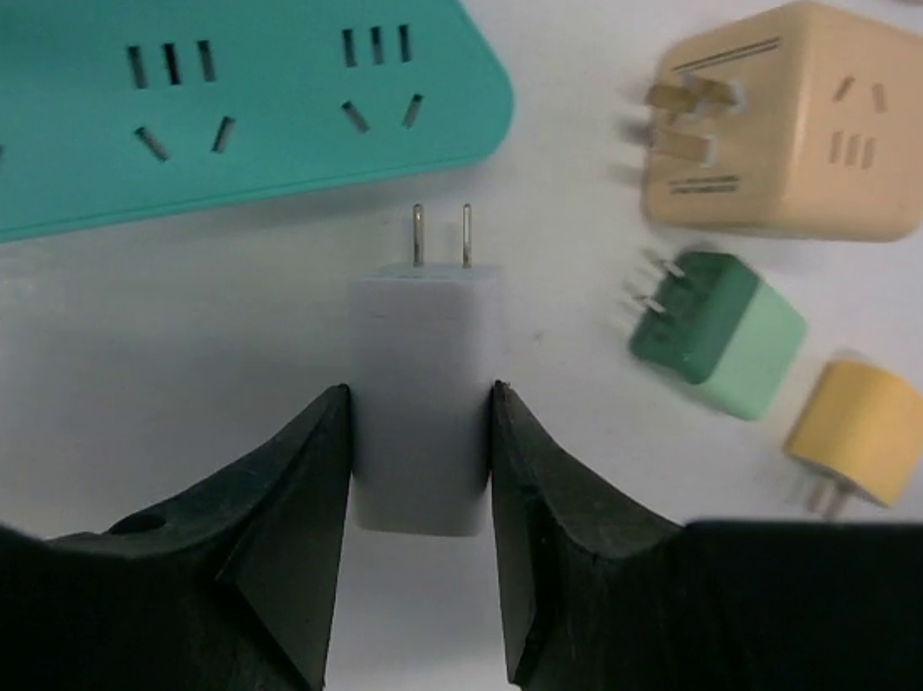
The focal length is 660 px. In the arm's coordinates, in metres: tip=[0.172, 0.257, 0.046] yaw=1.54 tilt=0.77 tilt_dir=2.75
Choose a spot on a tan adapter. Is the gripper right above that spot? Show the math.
Tan adapter: pixel (797, 123)
Where the gripper would land: (420, 407)
Offset right in the picture: about 0.097 m
Offset up in the picture: about 0.066 m
Picture right, in the arm's axes = (cos(yaw), sin(yaw)) = (cos(1.54), sin(1.54)) = (0.031, 1.000)
Picture up, in the arm's axes = (-sin(yaw), cos(yaw)) = (-1.000, 0.031)
Move = offset right * picture right + offset up * picture up = 0.097 * (0.031, 1.000) + 0.066 * (-1.000, 0.031) = (-0.063, 0.099) m
Target = tip + move = (0.172, 0.257) + (-0.063, 0.099) = (0.109, 0.356) m
Distance to move = sqrt((-0.063)^2 + 0.099^2) = 0.117 m
Lined up (within 0.02 m)? 0.117 >= 0.02, so no
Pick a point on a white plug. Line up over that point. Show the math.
White plug: pixel (425, 321)
Where the gripper would land: (420, 407)
Offset right in the picture: about -0.003 m
Offset up in the picture: about 0.022 m
Picture right, in the arm's axes = (cos(yaw), sin(yaw)) = (cos(1.54), sin(1.54)) = (0.031, 1.000)
Picture up, in the arm's axes = (-sin(yaw), cos(yaw)) = (-1.000, 0.031)
Move = offset right * picture right + offset up * picture up = -0.003 * (0.031, 1.000) + 0.022 * (-1.000, 0.031) = (-0.022, -0.002) m
Target = tip + move = (0.172, 0.257) + (-0.022, -0.002) = (0.150, 0.255) m
Distance to move = sqrt((-0.022)^2 + (-0.002)^2) = 0.022 m
Lined up before the move (within 0.02 m)? 0.022 >= 0.02, so no
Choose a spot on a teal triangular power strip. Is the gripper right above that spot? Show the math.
Teal triangular power strip: pixel (93, 76)
Where the gripper would land: (420, 407)
Offset right in the picture: about -0.062 m
Offset up in the picture: about 0.069 m
Picture right, in the arm's axes = (cos(yaw), sin(yaw)) = (cos(1.54), sin(1.54)) = (0.031, 1.000)
Picture up, in the arm's axes = (-sin(yaw), cos(yaw)) = (-1.000, 0.031)
Move = offset right * picture right + offset up * picture up = -0.062 * (0.031, 1.000) + 0.069 * (-1.000, 0.031) = (-0.071, -0.060) m
Target = tip + move = (0.172, 0.257) + (-0.071, -0.060) = (0.101, 0.197) m
Distance to move = sqrt((-0.071)^2 + (-0.060)^2) = 0.093 m
Lined up (within 0.02 m)? 0.093 >= 0.02, so no
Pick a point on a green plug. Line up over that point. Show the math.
Green plug: pixel (717, 327)
Where the gripper would land: (420, 407)
Offset right in the picture: about 0.100 m
Offset up in the picture: about 0.009 m
Picture right, in the arm's axes = (cos(yaw), sin(yaw)) = (cos(1.54), sin(1.54)) = (0.031, 1.000)
Picture up, in the arm's axes = (-sin(yaw), cos(yaw)) = (-1.000, 0.031)
Move = offset right * picture right + offset up * picture up = 0.100 * (0.031, 1.000) + 0.009 * (-1.000, 0.031) = (-0.006, 0.100) m
Target = tip + move = (0.172, 0.257) + (-0.006, 0.100) = (0.166, 0.357) m
Distance to move = sqrt((-0.006)^2 + 0.100^2) = 0.100 m
Lined up before the move (within 0.02 m)? 0.100 >= 0.02, so no
